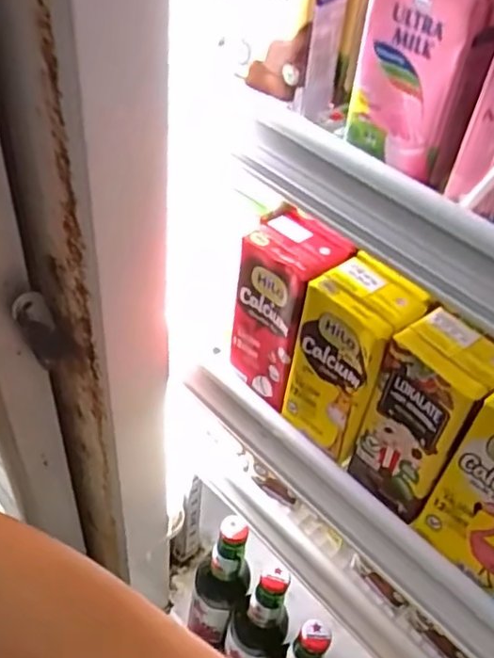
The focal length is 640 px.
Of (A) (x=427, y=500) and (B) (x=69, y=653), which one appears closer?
(B) (x=69, y=653)

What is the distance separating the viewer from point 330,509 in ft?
1.244

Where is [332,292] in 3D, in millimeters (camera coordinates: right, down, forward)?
(44, -19, 329)

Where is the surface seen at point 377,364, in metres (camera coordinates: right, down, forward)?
(0.065, 0.018, 0.319)

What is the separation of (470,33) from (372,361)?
0.149 meters

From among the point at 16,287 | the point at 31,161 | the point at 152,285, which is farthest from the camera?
the point at 152,285

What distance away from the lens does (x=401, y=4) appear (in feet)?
0.823

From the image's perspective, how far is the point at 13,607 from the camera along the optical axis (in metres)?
0.280

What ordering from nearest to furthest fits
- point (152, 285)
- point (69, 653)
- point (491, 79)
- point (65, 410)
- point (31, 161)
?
point (491, 79), point (69, 653), point (31, 161), point (152, 285), point (65, 410)

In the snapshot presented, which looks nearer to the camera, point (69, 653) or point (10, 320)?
point (69, 653)

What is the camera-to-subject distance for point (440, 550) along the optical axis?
34.0 centimetres

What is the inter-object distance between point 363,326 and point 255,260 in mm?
76

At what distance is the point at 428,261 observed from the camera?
262 millimetres

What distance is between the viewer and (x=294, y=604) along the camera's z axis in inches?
31.10

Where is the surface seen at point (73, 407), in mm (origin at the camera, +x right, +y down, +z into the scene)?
(-127, 58, 463)

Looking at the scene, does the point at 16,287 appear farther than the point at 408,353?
Yes

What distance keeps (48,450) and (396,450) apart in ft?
0.895

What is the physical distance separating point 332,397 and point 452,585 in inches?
4.63

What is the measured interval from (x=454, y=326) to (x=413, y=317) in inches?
0.78

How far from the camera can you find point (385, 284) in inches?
12.99

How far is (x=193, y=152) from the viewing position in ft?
1.423

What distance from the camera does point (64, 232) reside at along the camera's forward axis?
337 mm

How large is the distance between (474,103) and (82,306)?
227 millimetres
